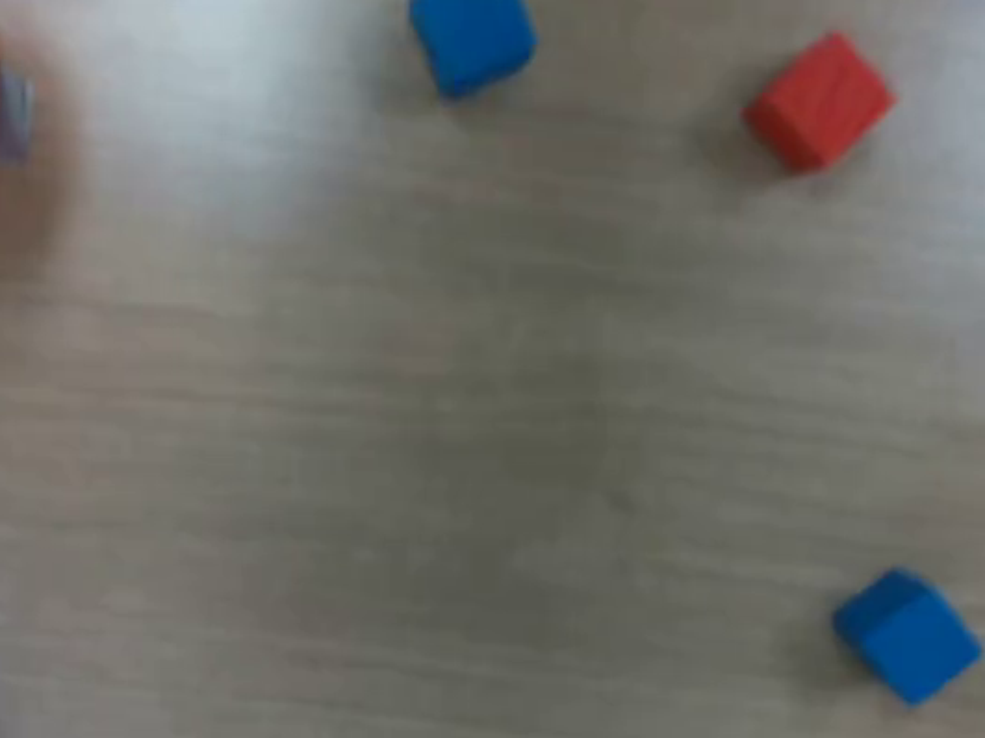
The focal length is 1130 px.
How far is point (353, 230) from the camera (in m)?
0.320
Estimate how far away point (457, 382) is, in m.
0.326
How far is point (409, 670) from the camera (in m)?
0.336
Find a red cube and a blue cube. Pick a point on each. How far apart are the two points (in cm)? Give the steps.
Red cube: pixel (830, 97), depth ≈ 29.5 cm
Blue cube: pixel (900, 622), depth ≈ 31.5 cm
Gap across the image ≈ 14.1 cm
Depth gap = 31.5 - 29.5 = 2.0 cm
Distance = √(gap across the image² + depth gap²) = √(14.1² + 2.0²) = 14.2 cm
